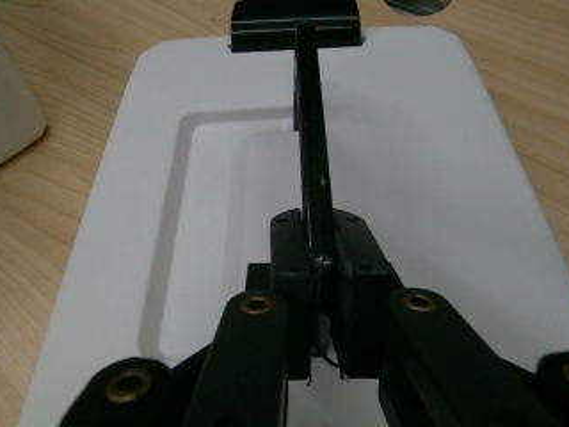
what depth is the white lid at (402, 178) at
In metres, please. 0.173 metres
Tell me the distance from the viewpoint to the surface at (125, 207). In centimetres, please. 17.1 centimetres
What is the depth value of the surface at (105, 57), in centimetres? 29.7 centimetres
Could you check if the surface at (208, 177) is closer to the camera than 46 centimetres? yep
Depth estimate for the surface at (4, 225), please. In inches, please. 9.4 inches
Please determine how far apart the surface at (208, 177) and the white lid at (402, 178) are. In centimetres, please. 9.0 centimetres
